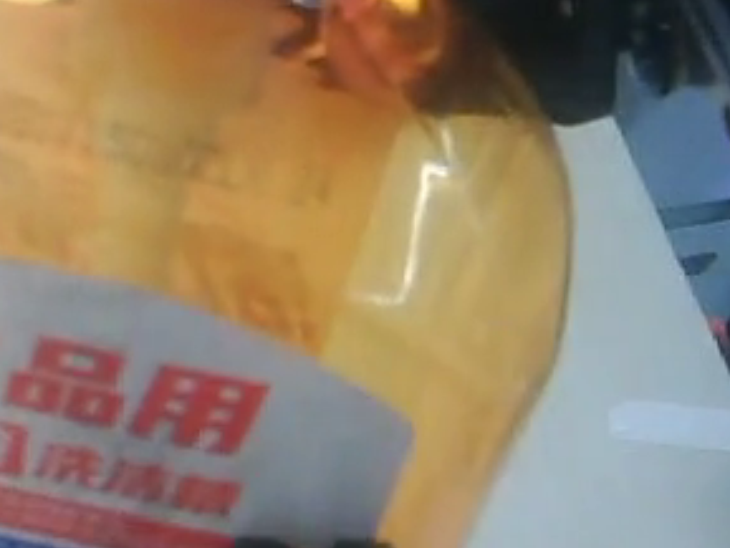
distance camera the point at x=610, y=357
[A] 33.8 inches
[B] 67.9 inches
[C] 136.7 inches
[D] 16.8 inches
D
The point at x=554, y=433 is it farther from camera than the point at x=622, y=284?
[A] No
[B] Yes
A
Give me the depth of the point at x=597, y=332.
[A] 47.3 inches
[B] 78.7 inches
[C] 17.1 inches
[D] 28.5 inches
C
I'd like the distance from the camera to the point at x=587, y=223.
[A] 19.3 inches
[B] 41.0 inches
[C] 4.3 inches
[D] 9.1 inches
A
